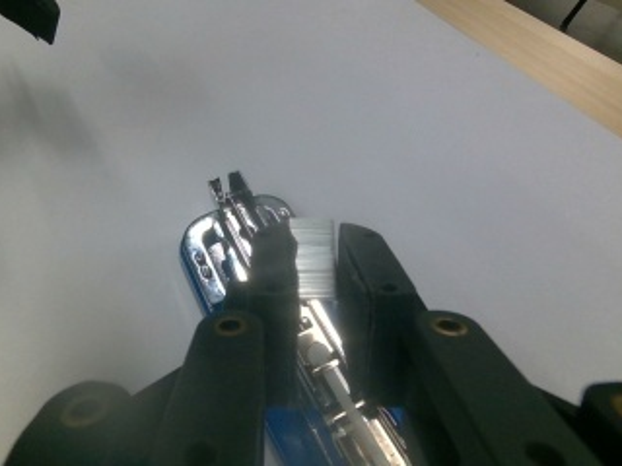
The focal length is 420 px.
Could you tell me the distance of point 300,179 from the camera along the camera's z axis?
0.232 metres

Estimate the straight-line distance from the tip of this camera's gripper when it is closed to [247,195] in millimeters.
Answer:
72

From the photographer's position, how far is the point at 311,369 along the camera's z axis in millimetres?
140

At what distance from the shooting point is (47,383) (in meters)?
0.163

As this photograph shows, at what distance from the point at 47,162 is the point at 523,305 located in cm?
26.3

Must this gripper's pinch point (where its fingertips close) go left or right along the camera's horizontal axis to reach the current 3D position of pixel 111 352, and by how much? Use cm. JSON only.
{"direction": "left", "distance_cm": 8.3}

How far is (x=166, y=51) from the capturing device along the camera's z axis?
1.008 ft

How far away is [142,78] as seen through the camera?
0.286 metres

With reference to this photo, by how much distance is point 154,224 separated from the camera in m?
0.212

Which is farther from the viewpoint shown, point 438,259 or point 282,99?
point 282,99

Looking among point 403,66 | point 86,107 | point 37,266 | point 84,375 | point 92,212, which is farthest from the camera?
point 403,66

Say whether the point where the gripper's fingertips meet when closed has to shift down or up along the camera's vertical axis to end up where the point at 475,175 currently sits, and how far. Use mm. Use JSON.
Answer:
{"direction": "up", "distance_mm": 37}

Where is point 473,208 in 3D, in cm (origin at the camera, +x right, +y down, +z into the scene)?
(8.2, -1.2, 22.2)

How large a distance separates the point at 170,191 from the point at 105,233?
0.132 feet

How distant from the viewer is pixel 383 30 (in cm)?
32.3

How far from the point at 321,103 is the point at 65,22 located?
0.238m

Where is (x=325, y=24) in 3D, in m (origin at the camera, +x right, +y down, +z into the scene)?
(0.011, -0.162, 0.329)

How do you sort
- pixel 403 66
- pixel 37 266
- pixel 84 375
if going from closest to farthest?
pixel 84 375 < pixel 37 266 < pixel 403 66

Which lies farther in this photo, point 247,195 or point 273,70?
point 273,70

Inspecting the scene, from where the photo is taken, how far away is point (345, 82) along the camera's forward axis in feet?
0.932

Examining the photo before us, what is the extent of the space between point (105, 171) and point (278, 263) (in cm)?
18.9

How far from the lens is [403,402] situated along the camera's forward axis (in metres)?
0.078

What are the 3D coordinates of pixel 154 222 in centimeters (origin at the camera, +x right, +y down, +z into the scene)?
(-8.1, -0.6, 21.3)

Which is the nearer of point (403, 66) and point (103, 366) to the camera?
point (103, 366)

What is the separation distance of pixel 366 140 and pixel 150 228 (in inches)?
5.19

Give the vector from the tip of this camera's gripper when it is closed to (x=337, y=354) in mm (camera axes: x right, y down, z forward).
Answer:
(9, 34, 30)

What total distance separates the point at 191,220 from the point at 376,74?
6.48 inches
